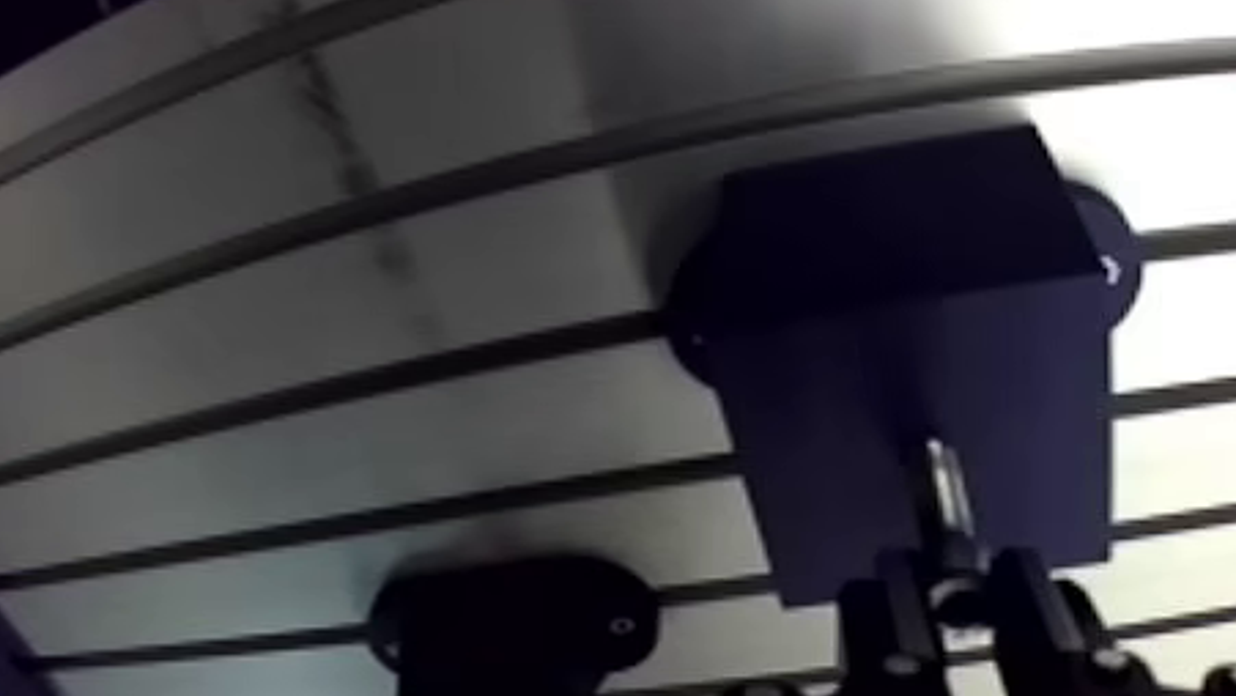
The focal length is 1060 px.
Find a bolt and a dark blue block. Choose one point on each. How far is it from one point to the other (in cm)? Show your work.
Bolt: at (941, 489), depth ≈ 19.1 cm
Dark blue block: at (892, 291), depth ≈ 18.7 cm
Difference in the image plane ≈ 3.7 cm
Depth difference = 19.1 - 18.7 = 0.4 cm
Total distance = sqrt(difference in the image plane^2 + depth difference^2) = sqrt(3.7^2 + 0.4^2) = 3.7 cm
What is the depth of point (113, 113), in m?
0.23
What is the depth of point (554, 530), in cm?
31.9
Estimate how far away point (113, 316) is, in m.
0.26
